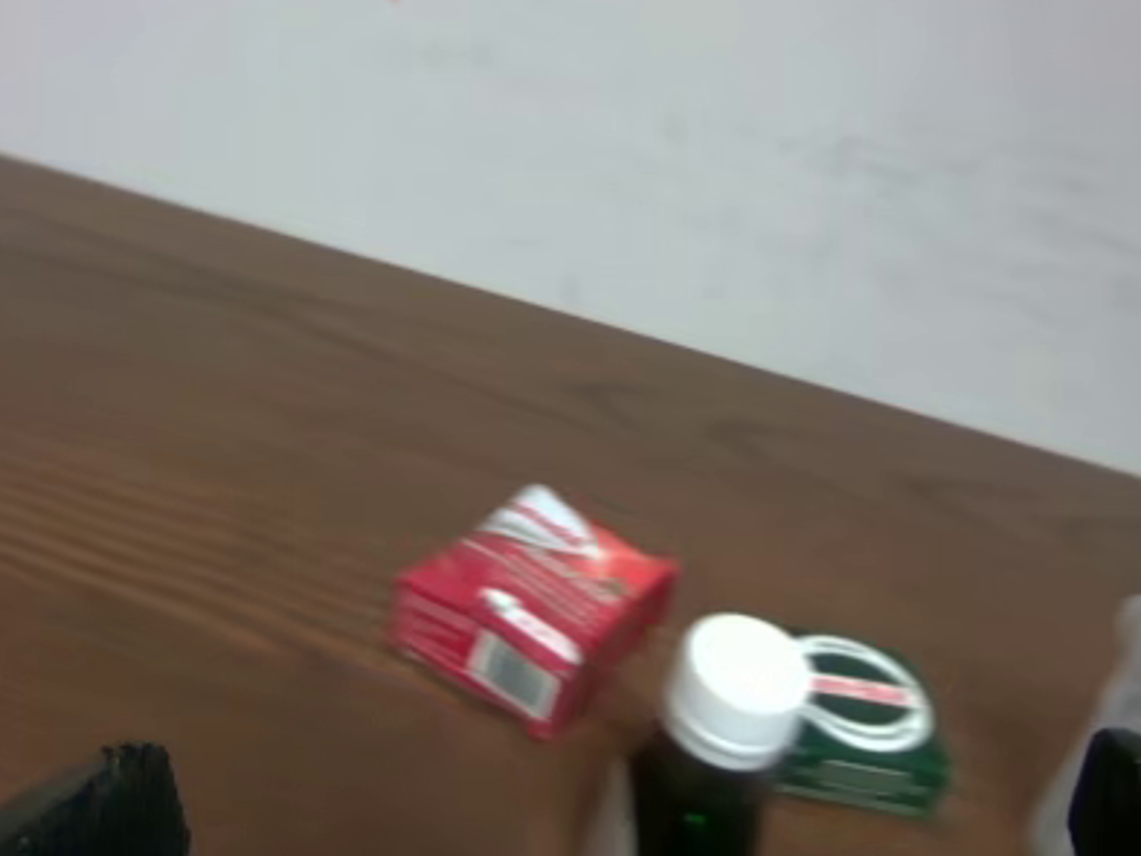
A hand sweeping in sideways from the left side of the frame would come level with which one first, the bottle at (672,840) or the green packet at (866,758)?
Answer:
the bottle
Is the green packet at (866,758) the wrong answer to 'which is more to the right in this image, the green packet at (866,758) or the bottle at (672,840)?'
Answer:
no
At the same range, which of the red box at (529,605) or the white cap at (735,697) would return more points to a depth camera?
Answer:
the red box
Would it be accurate to say the bottle at (672,840) is farther from the camera than the green packet at (866,758)?
Answer:
no
